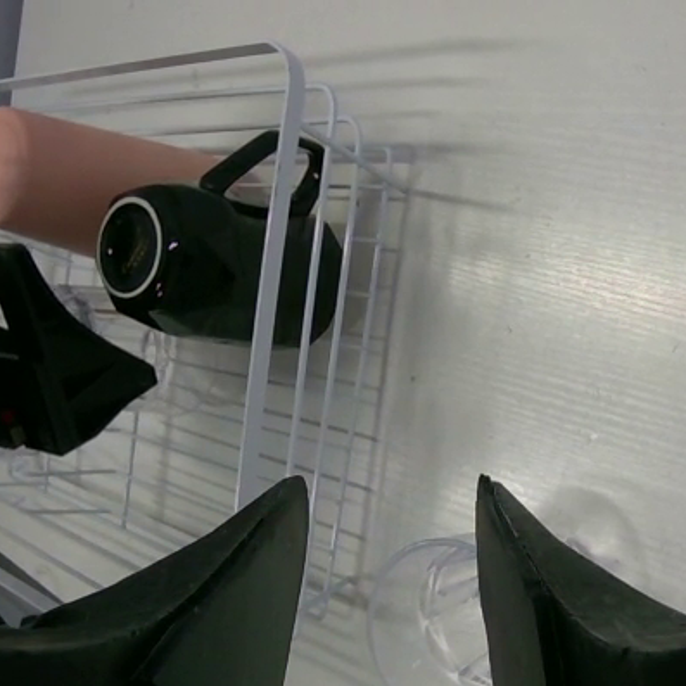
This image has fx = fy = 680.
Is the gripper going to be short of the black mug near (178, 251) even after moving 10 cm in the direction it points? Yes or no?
yes

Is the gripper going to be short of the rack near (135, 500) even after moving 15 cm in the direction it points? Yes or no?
yes

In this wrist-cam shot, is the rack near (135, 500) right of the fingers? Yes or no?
no

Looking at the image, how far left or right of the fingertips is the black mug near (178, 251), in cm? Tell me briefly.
Roughly 10.1 cm to the left.

